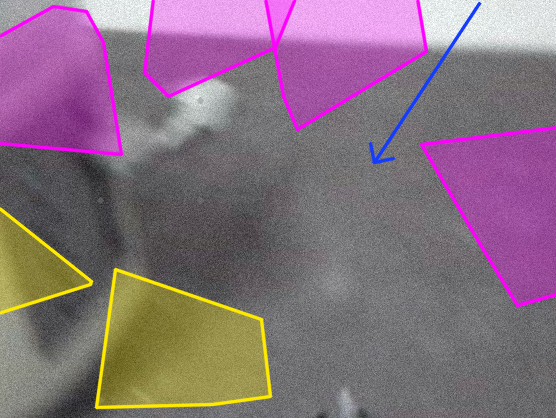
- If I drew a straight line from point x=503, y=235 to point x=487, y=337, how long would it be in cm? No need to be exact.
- 9 cm.
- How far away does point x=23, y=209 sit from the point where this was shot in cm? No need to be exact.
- 37 cm.
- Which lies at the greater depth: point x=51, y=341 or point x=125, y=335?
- Point x=125, y=335.
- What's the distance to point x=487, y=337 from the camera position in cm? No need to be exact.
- 45 cm.
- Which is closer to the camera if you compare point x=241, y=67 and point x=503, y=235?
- Point x=503, y=235.
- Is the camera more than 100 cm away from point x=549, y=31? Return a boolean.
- False
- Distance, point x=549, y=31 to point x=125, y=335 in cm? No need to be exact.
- 45 cm.
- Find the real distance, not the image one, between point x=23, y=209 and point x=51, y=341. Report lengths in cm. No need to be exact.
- 7 cm.
